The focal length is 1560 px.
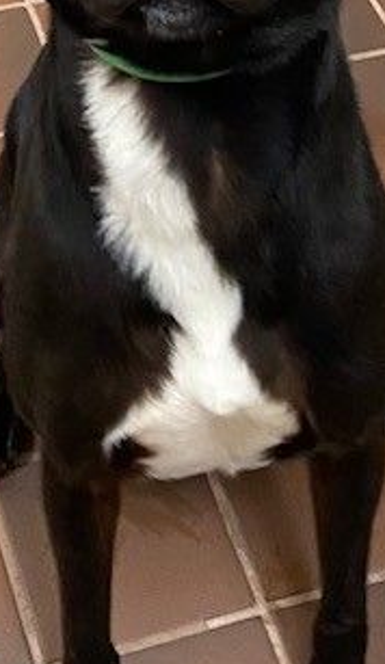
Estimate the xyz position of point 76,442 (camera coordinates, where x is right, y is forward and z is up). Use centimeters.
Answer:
(-10, 137, -10)

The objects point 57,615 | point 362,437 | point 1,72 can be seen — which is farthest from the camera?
point 1,72

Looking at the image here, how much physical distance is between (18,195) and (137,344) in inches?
7.7

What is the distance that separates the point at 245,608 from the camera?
1.75 m

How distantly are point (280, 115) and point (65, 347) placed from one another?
0.27 metres

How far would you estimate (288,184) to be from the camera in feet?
4.08

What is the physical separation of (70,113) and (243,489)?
2.35 feet

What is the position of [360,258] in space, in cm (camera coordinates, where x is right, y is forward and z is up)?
(14, 130, 6)

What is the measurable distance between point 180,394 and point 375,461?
23 cm

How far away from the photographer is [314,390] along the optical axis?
1.34 meters

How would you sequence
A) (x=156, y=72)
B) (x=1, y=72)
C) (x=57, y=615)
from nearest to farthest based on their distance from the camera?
1. (x=156, y=72)
2. (x=57, y=615)
3. (x=1, y=72)

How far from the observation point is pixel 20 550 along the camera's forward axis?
1802mm

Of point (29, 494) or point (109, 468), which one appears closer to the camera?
point (109, 468)

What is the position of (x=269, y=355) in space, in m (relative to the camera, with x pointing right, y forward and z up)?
(0.06, 1.31, -0.02)

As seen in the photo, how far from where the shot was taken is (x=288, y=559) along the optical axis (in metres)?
1.79

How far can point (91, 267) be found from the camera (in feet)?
4.20

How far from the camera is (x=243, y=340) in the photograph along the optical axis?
130 cm

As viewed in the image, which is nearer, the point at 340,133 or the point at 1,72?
the point at 340,133

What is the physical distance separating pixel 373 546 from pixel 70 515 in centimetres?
47

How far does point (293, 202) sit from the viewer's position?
4.10 feet

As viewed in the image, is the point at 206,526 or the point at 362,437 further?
the point at 206,526

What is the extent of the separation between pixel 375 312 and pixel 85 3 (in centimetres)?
38

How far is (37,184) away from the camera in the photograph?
1.31m
